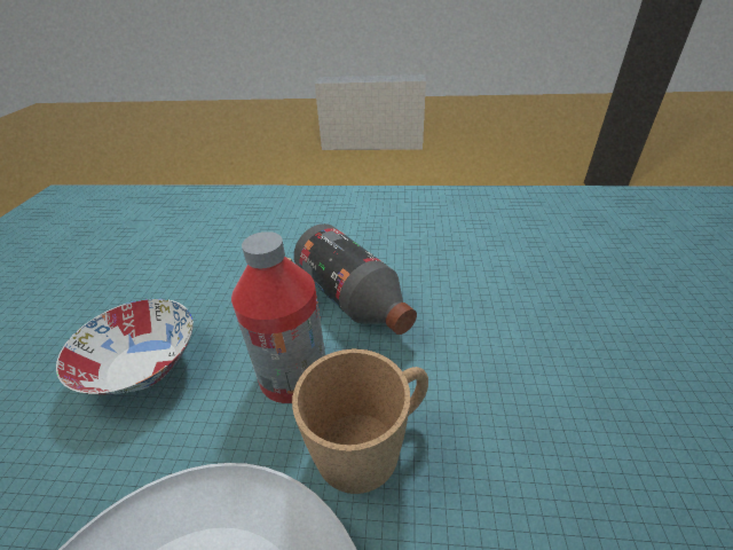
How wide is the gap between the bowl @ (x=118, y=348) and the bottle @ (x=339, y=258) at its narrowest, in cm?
13 cm

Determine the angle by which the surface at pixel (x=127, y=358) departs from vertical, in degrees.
90°

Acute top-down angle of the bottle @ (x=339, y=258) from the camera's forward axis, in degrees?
35°

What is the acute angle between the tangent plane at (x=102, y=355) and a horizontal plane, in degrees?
50°

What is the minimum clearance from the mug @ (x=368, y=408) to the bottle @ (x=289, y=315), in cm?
3 cm

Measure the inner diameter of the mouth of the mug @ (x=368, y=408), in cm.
8 cm

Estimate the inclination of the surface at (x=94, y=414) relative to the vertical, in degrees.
90°

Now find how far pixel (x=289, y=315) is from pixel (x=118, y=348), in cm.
23 cm

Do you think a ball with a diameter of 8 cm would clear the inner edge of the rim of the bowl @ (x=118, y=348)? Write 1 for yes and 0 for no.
1

